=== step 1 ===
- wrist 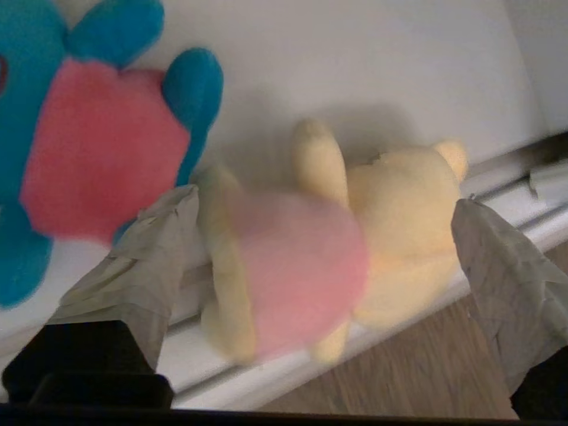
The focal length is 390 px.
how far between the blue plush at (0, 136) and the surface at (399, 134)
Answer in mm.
About 248mm, straight-line.
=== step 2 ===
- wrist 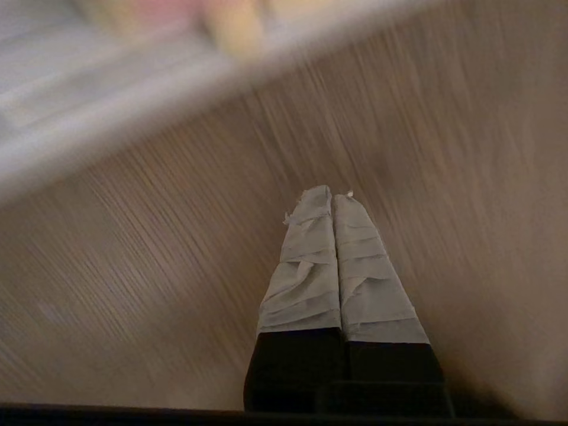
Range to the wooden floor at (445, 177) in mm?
Somewhere near 477mm.
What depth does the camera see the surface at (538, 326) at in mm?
Looks like 657mm.
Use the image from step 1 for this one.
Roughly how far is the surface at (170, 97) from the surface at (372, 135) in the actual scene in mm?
161mm
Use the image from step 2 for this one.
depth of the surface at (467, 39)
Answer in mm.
Estimated at 435mm.
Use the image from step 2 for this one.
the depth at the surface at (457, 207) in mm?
Around 504mm.
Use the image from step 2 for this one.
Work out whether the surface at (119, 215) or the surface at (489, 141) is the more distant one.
The surface at (489, 141) is farther.
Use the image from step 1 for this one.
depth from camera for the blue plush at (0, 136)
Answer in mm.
148mm from the camera.
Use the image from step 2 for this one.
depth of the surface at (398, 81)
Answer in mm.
Close to 400mm.
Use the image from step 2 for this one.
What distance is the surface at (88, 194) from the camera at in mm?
281mm or so.
